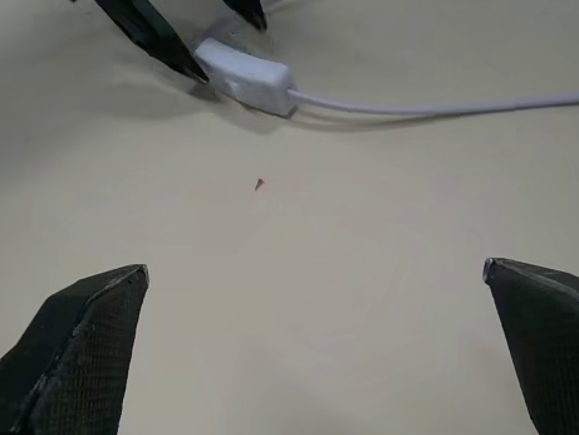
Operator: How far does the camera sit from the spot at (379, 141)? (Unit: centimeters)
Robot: 23.9 centimeters from the camera.
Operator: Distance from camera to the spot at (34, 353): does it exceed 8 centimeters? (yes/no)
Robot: no
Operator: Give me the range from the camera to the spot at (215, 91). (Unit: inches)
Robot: I'd say 11.0 inches.
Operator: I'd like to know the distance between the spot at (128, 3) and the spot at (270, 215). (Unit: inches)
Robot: They're about 5.4 inches apart.
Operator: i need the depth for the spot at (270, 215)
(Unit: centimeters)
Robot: The spot at (270, 215) sits about 22.2 centimeters away.
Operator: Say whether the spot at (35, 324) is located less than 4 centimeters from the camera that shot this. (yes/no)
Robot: no
